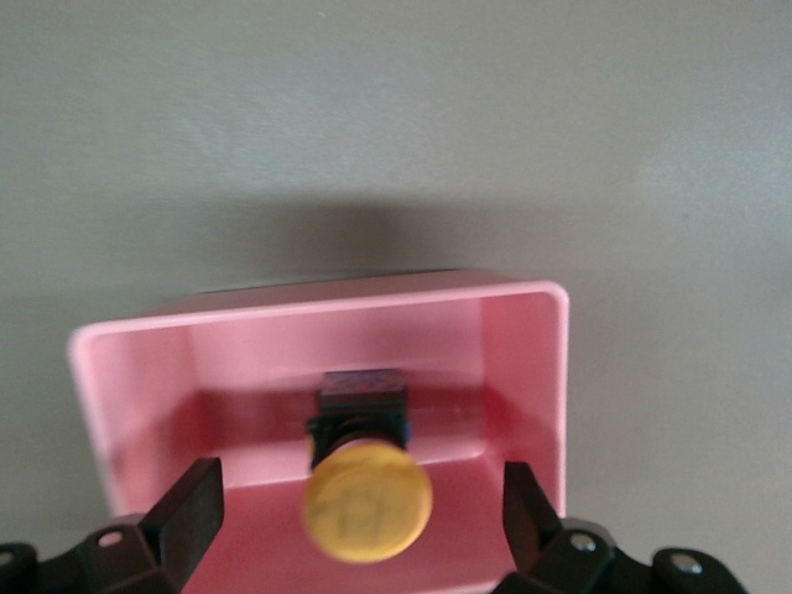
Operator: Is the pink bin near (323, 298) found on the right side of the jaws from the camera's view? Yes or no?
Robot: No
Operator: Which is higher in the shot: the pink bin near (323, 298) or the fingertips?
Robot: The pink bin near (323, 298)
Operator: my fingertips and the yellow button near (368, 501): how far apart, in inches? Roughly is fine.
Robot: About 1 inch
